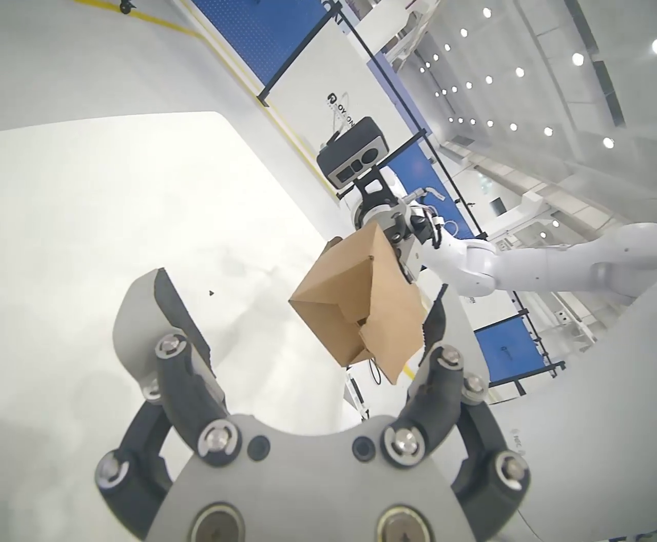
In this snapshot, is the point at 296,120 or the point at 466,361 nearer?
the point at 466,361

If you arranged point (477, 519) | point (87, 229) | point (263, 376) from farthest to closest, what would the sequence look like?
point (263, 376), point (87, 229), point (477, 519)

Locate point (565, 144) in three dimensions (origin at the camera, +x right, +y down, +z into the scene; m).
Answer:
(4.833, -2.514, 4.295)

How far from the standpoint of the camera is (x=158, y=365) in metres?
0.07

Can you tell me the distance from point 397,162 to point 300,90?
1318mm

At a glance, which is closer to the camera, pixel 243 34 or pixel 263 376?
pixel 263 376

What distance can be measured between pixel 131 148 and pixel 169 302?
1.267 feet

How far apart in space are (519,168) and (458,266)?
23.347 ft

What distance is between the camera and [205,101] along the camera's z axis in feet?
5.86

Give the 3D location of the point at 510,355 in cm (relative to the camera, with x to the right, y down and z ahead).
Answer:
(247.8, 100.4, 297.1)

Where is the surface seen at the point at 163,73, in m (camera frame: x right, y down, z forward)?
(-1.016, -1.372, 1.562)

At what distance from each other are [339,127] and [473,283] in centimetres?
277.2

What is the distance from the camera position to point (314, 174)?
9.420ft

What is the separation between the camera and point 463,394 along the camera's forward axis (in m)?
0.07

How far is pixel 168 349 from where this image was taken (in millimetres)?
75

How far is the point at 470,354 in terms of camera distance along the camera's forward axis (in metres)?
0.08

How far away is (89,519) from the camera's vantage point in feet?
0.51

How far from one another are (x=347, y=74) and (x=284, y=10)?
854 mm

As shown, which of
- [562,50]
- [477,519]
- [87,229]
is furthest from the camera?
[562,50]

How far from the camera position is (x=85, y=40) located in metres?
1.14

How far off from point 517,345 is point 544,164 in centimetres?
450.1

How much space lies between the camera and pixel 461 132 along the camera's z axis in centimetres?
613.8

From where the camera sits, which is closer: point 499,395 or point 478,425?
point 478,425
